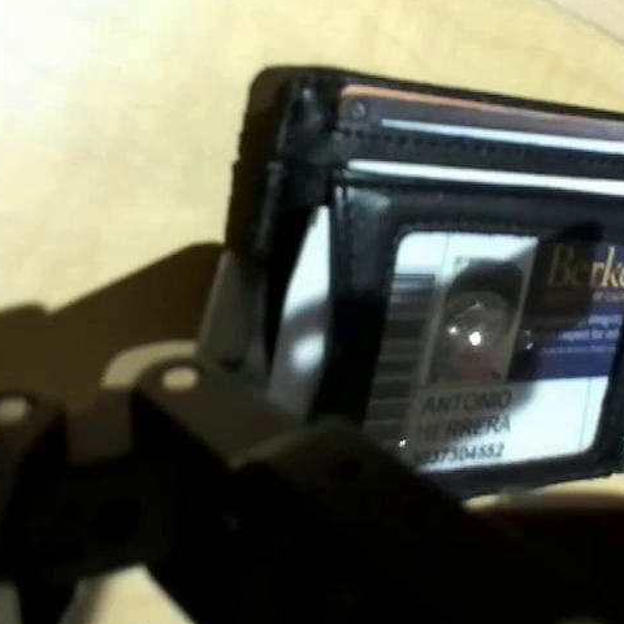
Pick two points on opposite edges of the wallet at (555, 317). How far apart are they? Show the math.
Real size ≈ 7.5 cm
Edges: (530, 487), (586, 109)
Size in pixels = sqrt((586 - 530)^2 + (487 - 109)^2) = 382 px
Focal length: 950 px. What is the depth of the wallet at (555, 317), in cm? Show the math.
Distance from the camera = focal length * real size / size in pixels = 950 * 7.5 / 382 = 18.7 cm
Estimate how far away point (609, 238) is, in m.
0.18
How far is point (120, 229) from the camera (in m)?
0.15
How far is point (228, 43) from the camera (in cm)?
15.8
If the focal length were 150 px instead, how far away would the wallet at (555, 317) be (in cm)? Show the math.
Distance from the camera = focal length * real size / size in pixels = 150 * 7.5 / 382 = 2.9 cm
